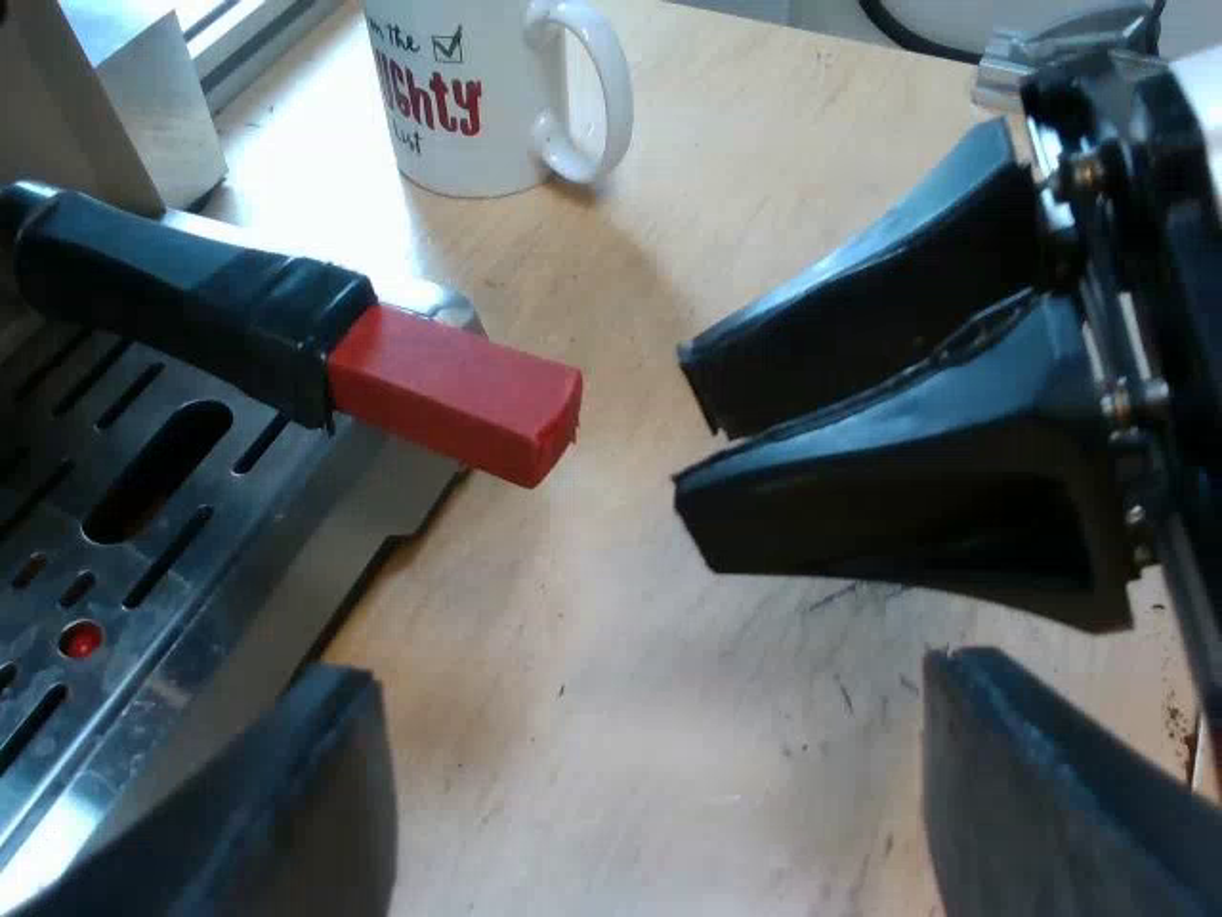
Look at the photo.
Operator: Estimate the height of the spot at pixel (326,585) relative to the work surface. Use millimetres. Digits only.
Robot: 35
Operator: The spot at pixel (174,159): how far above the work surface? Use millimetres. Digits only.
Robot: 28
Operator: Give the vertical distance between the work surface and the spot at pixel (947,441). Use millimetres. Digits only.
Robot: 179
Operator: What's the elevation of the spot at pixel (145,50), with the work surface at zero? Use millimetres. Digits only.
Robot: 73
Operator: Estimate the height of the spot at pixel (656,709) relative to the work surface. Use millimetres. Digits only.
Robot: 0
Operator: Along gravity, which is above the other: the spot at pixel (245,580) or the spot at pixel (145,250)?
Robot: spot at pixel (145,250)
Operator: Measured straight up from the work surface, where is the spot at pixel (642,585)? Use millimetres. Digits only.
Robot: 0
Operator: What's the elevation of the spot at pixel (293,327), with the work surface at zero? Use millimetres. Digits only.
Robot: 157
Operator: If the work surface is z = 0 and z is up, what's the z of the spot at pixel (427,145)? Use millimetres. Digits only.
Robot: 24
